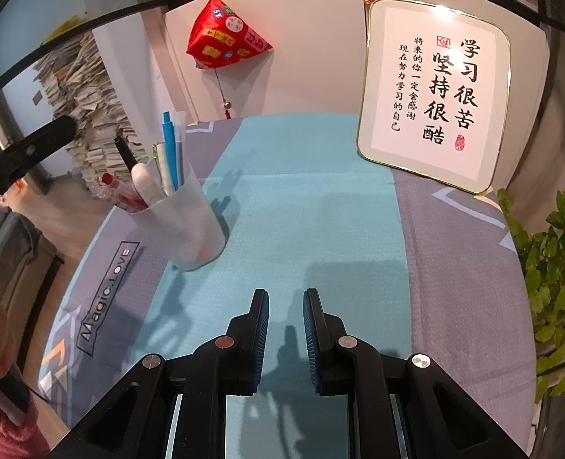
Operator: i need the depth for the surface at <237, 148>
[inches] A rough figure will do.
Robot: roughly 15 in
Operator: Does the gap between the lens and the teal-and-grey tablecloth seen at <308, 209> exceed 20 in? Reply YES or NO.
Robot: NO
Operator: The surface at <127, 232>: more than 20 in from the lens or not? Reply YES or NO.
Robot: NO
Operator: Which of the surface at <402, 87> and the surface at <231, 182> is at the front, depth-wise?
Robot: the surface at <402, 87>
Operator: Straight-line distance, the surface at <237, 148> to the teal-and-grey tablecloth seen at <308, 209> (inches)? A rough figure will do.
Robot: roughly 7 in
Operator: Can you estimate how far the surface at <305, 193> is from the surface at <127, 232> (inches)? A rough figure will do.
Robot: roughly 10 in
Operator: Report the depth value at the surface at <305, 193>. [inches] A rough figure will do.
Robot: roughly 11 in
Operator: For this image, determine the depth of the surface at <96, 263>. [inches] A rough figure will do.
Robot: roughly 11 in
